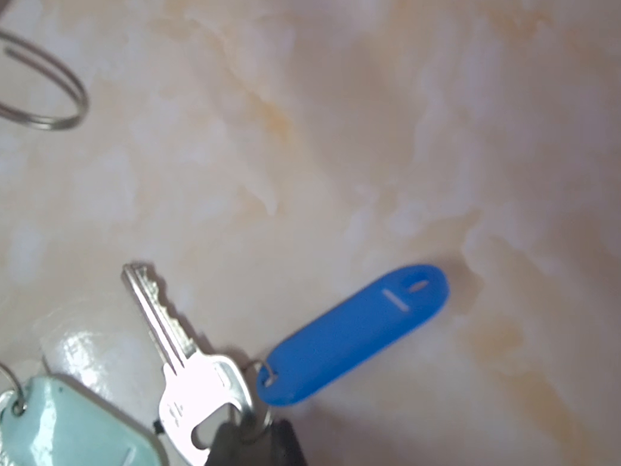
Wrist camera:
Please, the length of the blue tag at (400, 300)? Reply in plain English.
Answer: About 54mm, I think.
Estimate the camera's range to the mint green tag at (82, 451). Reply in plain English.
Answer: About 106mm from the camera.
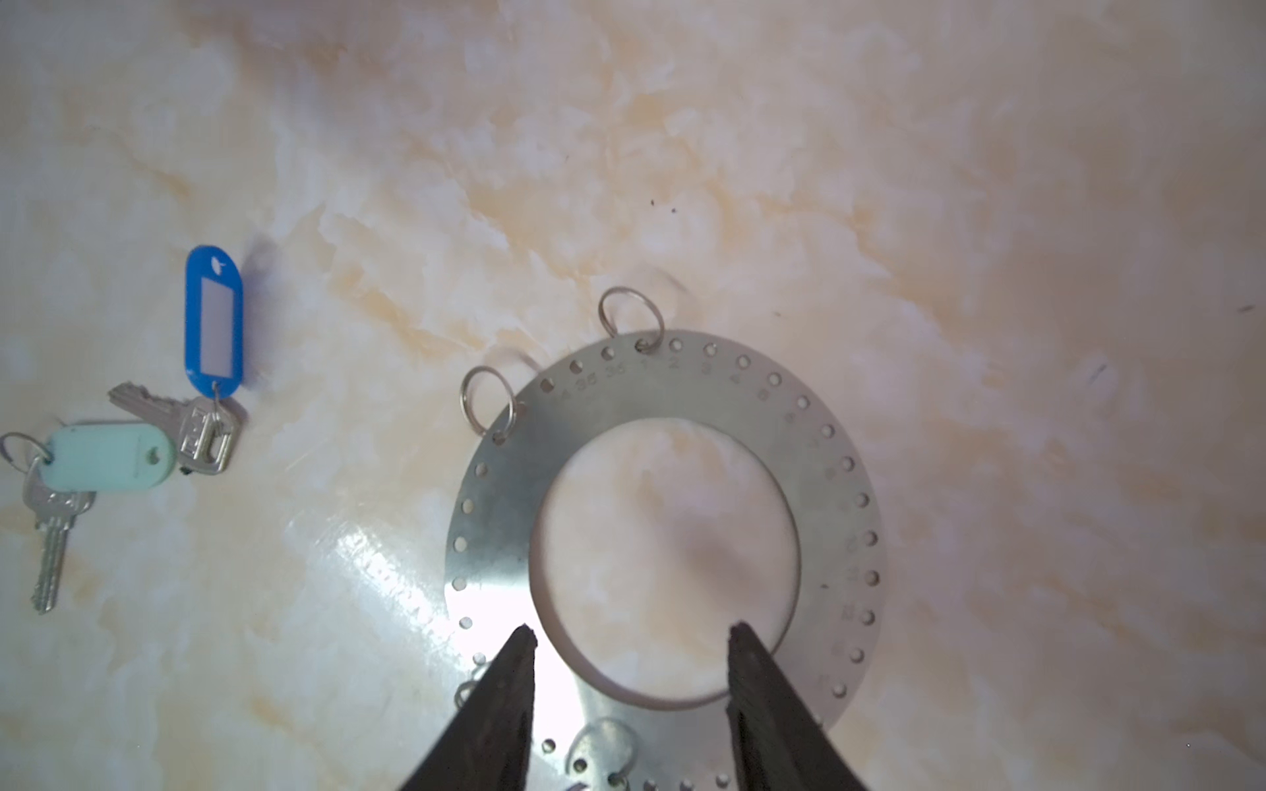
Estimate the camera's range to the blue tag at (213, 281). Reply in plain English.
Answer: About 150mm from the camera.
